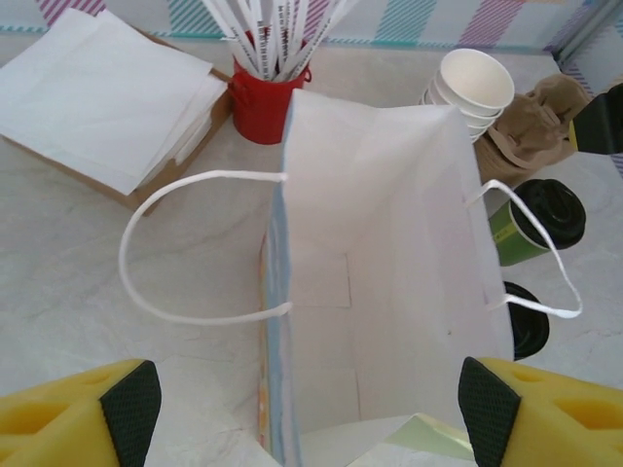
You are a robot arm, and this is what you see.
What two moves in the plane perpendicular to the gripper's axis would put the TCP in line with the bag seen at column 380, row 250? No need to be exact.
0.07 metres right and 0.10 metres down
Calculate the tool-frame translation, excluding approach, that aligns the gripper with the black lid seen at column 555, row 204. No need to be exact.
0.28 metres right and 0.09 metres down
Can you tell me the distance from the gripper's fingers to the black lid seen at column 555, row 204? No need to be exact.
0.45 metres
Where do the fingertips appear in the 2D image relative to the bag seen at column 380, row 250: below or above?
below
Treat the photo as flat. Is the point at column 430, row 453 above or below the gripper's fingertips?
below
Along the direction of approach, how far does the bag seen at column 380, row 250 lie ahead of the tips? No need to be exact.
0.25 metres
